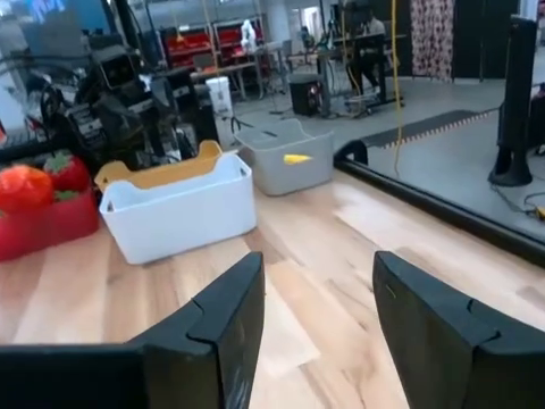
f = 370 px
Question: quick check: the spot at pixel column 382, row 270 or the spot at pixel column 276, row 40 closer to cam?
a. the spot at pixel column 276, row 40 b. the spot at pixel column 382, row 270
Answer: b. the spot at pixel column 382, row 270

Question: closer to camera: the spot at pixel column 412, row 83 or the yellow bin at column 161, row 172?
a. the yellow bin at column 161, row 172 b. the spot at pixel column 412, row 83
Answer: a. the yellow bin at column 161, row 172

Question: which is nearer, the spot at pixel column 17, row 251 or the spot at pixel column 90, row 25
a. the spot at pixel column 17, row 251 b. the spot at pixel column 90, row 25
Answer: a. the spot at pixel column 17, row 251

Question: Tell me if the spot at pixel column 315, row 106 is farther away than the spot at pixel column 44, row 176.
a. Yes b. No
Answer: a. Yes

Question: How much is the distance from the yellow bin at column 161, row 172 to the spot at pixel column 276, row 40?
a. 9.234 m b. 4.948 m c. 1.421 m d. 2.652 m
Answer: b. 4.948 m

